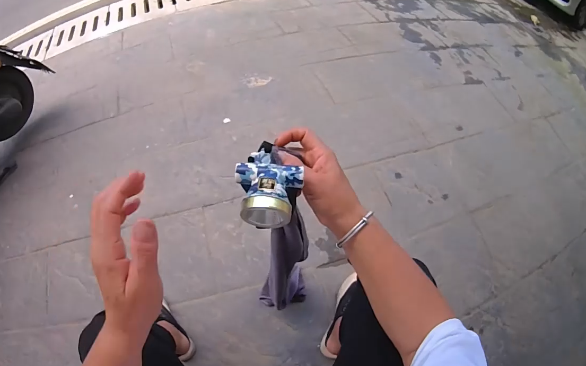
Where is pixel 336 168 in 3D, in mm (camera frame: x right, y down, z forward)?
(49, -16, 370)

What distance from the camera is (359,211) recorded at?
0.366 metres

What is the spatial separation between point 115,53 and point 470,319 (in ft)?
6.691

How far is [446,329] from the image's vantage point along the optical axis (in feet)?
1.065

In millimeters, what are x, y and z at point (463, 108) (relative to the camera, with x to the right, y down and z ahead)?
(787, -333, 1320)

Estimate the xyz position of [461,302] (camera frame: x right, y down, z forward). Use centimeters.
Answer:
(53.4, 34.4, 86.0)

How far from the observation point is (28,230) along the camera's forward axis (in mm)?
945

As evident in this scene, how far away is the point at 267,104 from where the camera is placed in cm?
130.2

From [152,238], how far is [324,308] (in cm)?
73.6

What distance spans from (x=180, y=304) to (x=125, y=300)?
681 millimetres

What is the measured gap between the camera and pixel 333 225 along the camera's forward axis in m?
0.374

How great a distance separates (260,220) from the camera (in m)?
0.321

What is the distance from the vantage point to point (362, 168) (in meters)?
1.125

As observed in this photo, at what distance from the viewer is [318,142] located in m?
0.378

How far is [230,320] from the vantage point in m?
0.823
